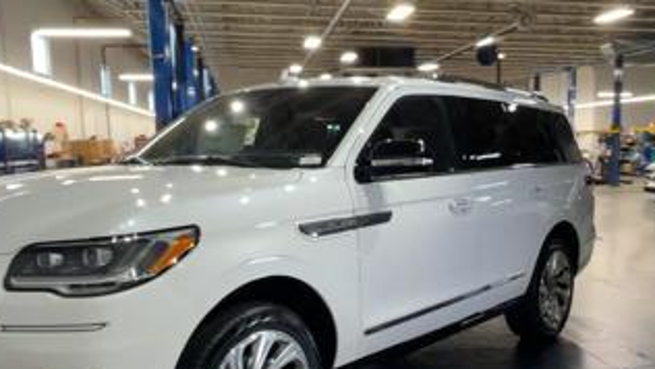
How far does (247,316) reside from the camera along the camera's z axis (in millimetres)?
2504

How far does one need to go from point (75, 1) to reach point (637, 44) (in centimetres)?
1763

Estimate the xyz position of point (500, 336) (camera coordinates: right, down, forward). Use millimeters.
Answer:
(1278, 1123, 4983)

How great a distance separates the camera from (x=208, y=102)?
13.4 ft

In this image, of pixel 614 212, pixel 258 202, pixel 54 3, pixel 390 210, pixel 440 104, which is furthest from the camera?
pixel 54 3

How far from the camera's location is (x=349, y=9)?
19.0 meters

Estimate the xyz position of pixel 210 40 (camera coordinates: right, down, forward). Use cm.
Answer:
(-391, -482, 2430)

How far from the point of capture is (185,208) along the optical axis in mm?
2394

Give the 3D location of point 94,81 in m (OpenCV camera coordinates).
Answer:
(-7.23, -3.15, 22.56)

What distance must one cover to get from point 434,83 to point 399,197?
2.78 feet

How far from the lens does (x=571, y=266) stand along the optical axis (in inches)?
193

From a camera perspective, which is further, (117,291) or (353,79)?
(353,79)

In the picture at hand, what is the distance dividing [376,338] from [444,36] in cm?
2155

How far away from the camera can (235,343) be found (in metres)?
2.48

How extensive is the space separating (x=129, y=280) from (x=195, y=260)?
0.23 meters

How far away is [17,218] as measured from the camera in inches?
90.9

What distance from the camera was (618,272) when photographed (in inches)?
295

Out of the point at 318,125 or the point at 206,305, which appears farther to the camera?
the point at 318,125

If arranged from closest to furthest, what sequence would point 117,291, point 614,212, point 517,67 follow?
point 117,291, point 614,212, point 517,67

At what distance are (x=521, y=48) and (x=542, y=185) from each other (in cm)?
2220

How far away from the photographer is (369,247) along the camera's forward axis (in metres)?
3.01

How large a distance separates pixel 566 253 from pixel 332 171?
2.61 metres

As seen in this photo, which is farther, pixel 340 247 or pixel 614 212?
pixel 614 212
